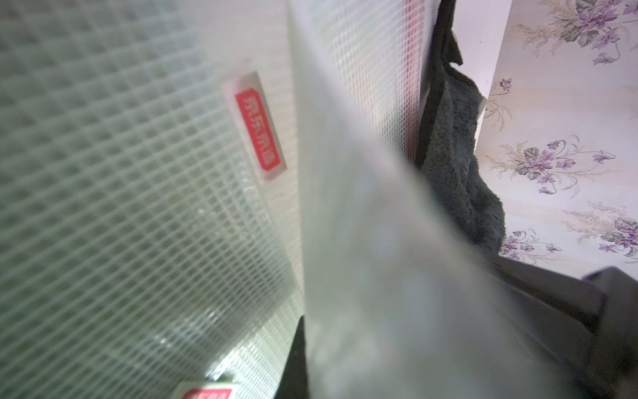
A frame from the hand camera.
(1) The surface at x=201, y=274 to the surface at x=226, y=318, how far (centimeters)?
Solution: 2.3 centimeters.
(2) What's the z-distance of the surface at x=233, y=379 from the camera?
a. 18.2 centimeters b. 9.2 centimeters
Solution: b
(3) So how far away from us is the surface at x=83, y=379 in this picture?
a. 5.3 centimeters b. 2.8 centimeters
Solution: a
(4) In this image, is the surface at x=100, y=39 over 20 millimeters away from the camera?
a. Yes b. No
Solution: a
